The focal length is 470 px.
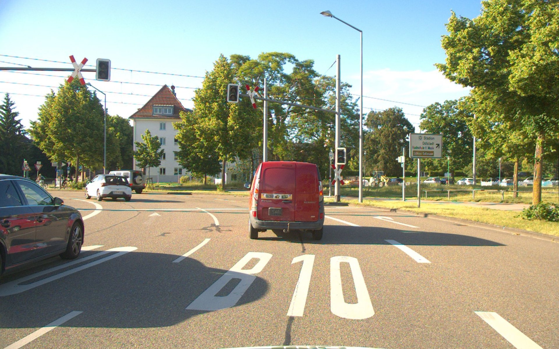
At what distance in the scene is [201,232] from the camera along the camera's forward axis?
1204 cm

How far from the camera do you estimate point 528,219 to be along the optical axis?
16.2 meters

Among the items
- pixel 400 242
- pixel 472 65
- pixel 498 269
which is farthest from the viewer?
pixel 472 65

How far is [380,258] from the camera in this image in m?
8.73

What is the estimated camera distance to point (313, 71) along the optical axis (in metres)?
47.7

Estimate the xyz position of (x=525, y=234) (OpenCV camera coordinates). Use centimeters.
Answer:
(679, 169, 1320)

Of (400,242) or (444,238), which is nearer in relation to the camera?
(400,242)

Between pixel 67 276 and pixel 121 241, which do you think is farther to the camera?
pixel 121 241

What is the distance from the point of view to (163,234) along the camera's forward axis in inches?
461

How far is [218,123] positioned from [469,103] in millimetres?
23525

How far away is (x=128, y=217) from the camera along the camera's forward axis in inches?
610

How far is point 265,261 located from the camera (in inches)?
323

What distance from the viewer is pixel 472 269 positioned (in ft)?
25.5

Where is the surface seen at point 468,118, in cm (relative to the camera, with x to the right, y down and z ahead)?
(1259, -343, 3206)

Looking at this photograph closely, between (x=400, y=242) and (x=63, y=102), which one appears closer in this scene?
(x=400, y=242)

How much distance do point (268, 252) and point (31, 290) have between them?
4.27 m

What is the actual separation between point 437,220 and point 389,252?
8589mm

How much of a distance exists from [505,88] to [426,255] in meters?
10.6

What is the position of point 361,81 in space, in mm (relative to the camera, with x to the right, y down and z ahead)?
(4478, -4967, 27225)

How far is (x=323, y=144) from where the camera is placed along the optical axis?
58264 millimetres

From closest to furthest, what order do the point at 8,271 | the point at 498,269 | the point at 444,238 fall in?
the point at 8,271, the point at 498,269, the point at 444,238

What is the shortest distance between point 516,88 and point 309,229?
9.36 meters

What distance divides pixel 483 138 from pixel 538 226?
674 inches
